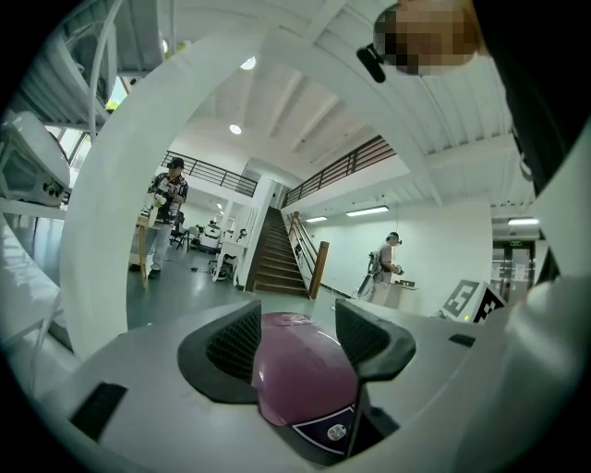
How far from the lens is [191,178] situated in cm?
487.3

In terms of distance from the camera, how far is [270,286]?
8.563 ft

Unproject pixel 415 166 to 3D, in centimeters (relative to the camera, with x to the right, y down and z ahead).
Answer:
(159.8, -93.6, 146.5)

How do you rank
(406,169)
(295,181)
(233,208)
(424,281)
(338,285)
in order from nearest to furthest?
(406,169)
(424,281)
(338,285)
(233,208)
(295,181)

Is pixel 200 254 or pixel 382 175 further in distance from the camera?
pixel 200 254

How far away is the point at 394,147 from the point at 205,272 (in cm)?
375.8

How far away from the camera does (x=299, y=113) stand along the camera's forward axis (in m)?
4.662

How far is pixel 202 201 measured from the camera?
5568 mm

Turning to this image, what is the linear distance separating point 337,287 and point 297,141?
6.588 meters

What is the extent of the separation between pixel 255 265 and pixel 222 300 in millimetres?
822

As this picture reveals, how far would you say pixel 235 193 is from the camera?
19.047 ft

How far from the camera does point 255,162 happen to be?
262.24 inches

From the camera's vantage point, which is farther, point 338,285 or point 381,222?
point 338,285

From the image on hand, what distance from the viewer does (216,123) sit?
513.4 centimetres

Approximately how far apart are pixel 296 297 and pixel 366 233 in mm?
2481

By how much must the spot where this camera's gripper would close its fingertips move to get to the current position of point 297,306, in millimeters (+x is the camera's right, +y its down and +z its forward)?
(-23, 1189, 2142)

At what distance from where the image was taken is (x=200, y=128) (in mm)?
4858

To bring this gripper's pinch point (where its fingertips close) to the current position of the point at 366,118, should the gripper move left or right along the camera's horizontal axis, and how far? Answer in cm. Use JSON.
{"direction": "right", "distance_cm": 69.9}

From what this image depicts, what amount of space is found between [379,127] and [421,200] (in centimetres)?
222.8

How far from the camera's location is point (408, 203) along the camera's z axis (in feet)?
8.800

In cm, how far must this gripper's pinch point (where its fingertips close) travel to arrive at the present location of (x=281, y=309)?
218.8

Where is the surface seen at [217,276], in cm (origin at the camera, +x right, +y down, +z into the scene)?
(-144.1, 74.6, 220.8)

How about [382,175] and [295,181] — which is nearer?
[382,175]

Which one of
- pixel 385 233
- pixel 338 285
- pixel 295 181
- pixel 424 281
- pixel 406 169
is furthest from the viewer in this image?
pixel 295 181

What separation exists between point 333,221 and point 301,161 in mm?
4455

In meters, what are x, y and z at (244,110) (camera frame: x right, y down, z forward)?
(-2.409, -5.515, 4.694)

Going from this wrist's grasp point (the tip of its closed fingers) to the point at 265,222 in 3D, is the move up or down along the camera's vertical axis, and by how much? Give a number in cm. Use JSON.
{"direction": "up", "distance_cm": 28.0}
